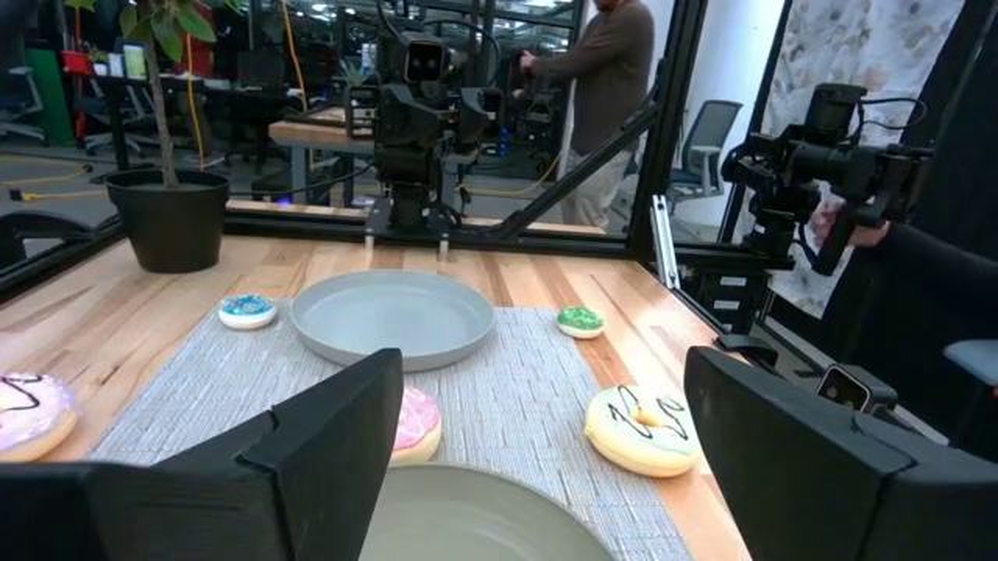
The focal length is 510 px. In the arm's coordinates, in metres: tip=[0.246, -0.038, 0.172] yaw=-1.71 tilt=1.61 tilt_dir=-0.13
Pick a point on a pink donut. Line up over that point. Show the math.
Pink donut: pixel (417, 435)
Going straight down, the gripper lands: below the picture
Error right in the picture ≈ -0.050 m
Error up in the picture ≈ 0.178 m
Picture right, in the arm's axes = (cos(yaw), sin(yaw)) = (cos(-1.71), sin(-1.71)) = (-0.139, -0.990)
Picture up, in the arm's axes = (-sin(yaw), cos(yaw)) = (0.990, -0.139)
Move = error right × picture right + error up × picture up = -0.050 × (-0.139, -0.990) + 0.178 × (0.990, -0.139) = (0.183, 0.025) m
Goal = tip + move = (0.246, -0.038) + (0.183, 0.025) = (0.429, -0.013) m
Length of the move = √(0.183² + 0.025²) = 0.185 m
Lined up to begin with (within 0.02 m)? 0.185 ≥ 0.02, so no
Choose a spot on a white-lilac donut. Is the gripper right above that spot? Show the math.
White-lilac donut: pixel (640, 423)
Going straight down, the gripper lands: below the picture
Error right in the picture ≈ 0.102 m
Error up in the picture ≈ 0.215 m
Picture right, in the arm's axes = (cos(yaw), sin(yaw)) = (cos(-1.71), sin(-1.71)) = (-0.139, -0.990)
Picture up, in the arm's axes = (-sin(yaw), cos(yaw)) = (0.990, -0.139)
Move = error right × picture right + error up × picture up = 0.102 × (-0.139, -0.990) + 0.215 × (0.990, -0.139) = (0.199, -0.131) m
Goal = tip + move = (0.246, -0.038) + (0.199, -0.131) = (0.445, -0.169) m
Length of the move = √(0.199² + (-0.131)²) = 0.238 m
Lined up (within 0.02 m)? 0.238 ≥ 0.02, so no
